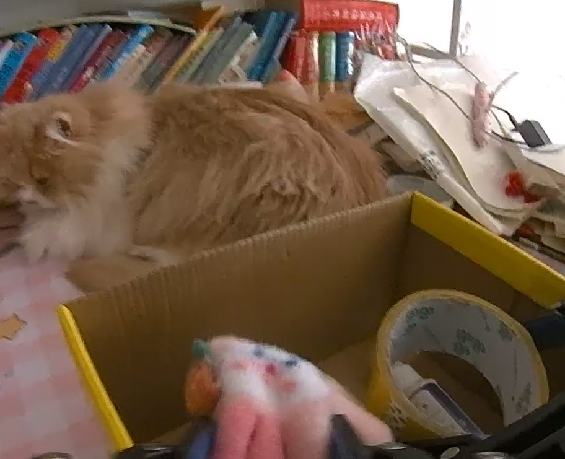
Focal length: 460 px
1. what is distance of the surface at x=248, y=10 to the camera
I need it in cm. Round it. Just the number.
69
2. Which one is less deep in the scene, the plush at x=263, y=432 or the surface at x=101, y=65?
plush at x=263, y=432
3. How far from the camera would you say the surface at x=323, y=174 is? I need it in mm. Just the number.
403
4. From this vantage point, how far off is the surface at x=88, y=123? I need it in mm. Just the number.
415
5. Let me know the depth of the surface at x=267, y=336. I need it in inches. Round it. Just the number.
11
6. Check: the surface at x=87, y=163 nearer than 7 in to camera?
no
